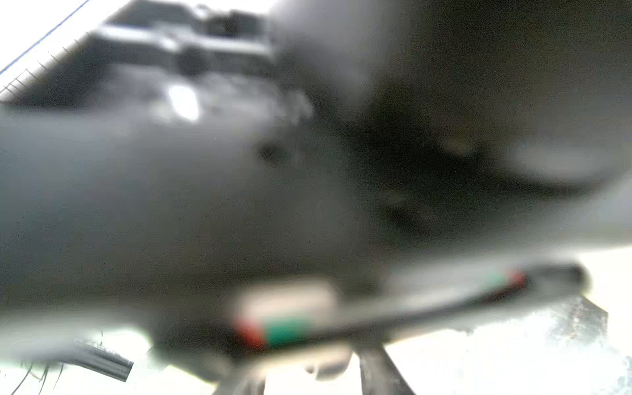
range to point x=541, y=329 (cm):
17
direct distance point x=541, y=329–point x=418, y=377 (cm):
10
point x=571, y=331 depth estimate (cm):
16
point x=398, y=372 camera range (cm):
6
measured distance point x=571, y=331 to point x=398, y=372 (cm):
20
